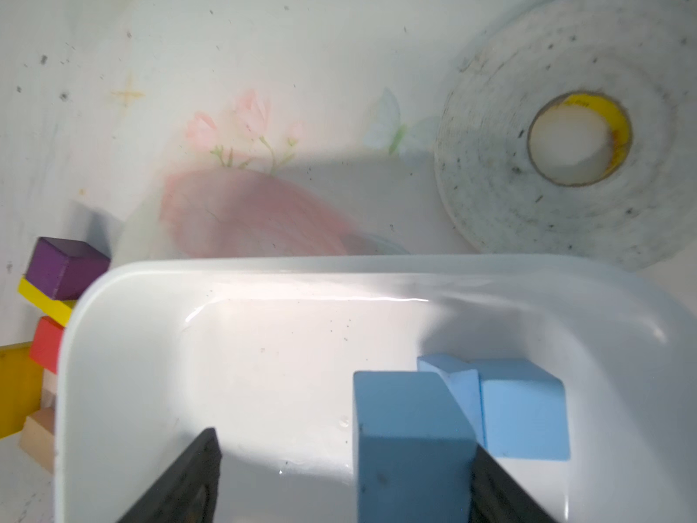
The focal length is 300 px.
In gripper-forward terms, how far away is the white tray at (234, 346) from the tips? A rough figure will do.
Looking down the gripper's axis, the fingertips are behind the white tray at (234, 346) by 8 centimeters.
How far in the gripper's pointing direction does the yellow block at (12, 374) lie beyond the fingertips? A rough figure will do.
Ignoring sideways offset, the yellow block at (12, 374) is ahead of the fingertips along the gripper's pointing direction by 9 centimeters.
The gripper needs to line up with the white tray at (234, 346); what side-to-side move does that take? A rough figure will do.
Taken left-right from the claw, the white tray at (234, 346) is located 6 centimeters to the left.
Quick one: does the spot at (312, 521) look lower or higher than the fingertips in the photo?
The spot at (312, 521) is lower in the photo.
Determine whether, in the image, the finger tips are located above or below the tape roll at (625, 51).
In the image, the finger tips are below the tape roll at (625, 51).
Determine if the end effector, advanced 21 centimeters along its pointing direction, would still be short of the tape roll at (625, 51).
No
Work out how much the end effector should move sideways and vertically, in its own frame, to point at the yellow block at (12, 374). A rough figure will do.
The alignment correction needed for the yellow block at (12, 374) in the gripper frame is 22 centimeters to the left and 6 centimeters down.
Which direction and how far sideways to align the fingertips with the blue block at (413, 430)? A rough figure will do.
I need to move sideways to line up with the blue block at (413, 430), and the move is 2 centimeters to the right.
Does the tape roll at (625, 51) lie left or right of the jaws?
To center on the tape roll at (625, 51), the arm must translate right.
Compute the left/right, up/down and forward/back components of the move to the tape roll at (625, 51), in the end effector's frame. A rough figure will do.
The hand-frame displacement from the fingertips to the tape roll at (625, 51) is 14 centimeters to the right, 11 centimeters up and 10 centimeters forward.
